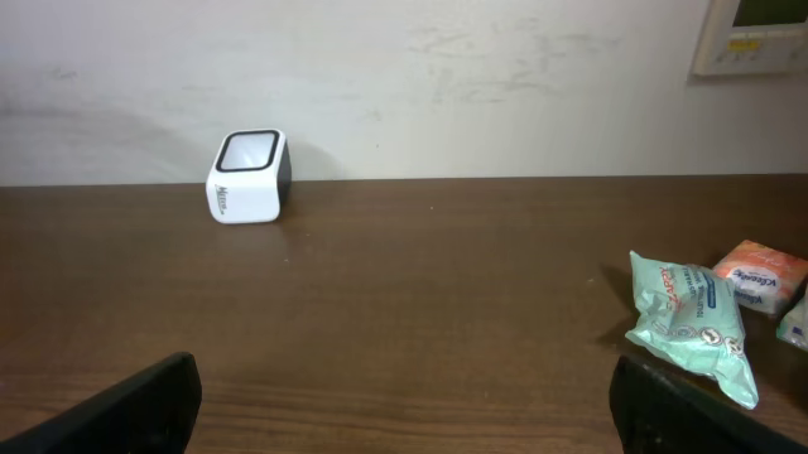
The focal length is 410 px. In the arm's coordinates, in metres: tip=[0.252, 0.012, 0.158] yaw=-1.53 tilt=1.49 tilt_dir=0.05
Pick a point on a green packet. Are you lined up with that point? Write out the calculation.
Green packet: pixel (688, 329)
Spot straight below the gripper: below the picture
Offset right in the picture: about 0.195 m
Offset up in the picture: about 0.151 m
Picture right, in the arm's axes = (cos(yaw), sin(yaw)) = (cos(-1.53), sin(-1.53)) = (0.041, -0.999)
Picture up, in the arm's axes = (-sin(yaw), cos(yaw)) = (0.999, 0.041)
Move = offset right * picture right + offset up * picture up = 0.195 * (0.041, -0.999) + 0.151 * (0.999, 0.041) = (0.159, -0.189) m
New position = tip + move = (0.252, 0.012) + (0.159, -0.189) = (0.411, -0.177) m
Length of the move = sqrt(0.159^2 + (-0.189)^2) = 0.247 m
Lined up (within 0.02 m)? 0.247 >= 0.02, so no
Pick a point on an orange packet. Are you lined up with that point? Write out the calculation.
Orange packet: pixel (764, 271)
Spot straight below the gripper: below the picture
Offset right in the picture: about 0.303 m
Offset up in the picture: about 0.224 m
Picture right, in the arm's axes = (cos(yaw), sin(yaw)) = (cos(-1.53), sin(-1.53)) = (0.041, -0.999)
Picture up, in the arm's axes = (-sin(yaw), cos(yaw)) = (0.999, 0.041)
Move = offset right * picture right + offset up * picture up = 0.303 * (0.041, -0.999) + 0.224 * (0.999, 0.041) = (0.236, -0.294) m
New position = tip + move = (0.252, 0.012) + (0.236, -0.294) = (0.488, -0.282) m
Length of the move = sqrt(0.236^2 + (-0.294)^2) = 0.377 m
Lined up (within 0.02 m)? 0.377 >= 0.02, so no
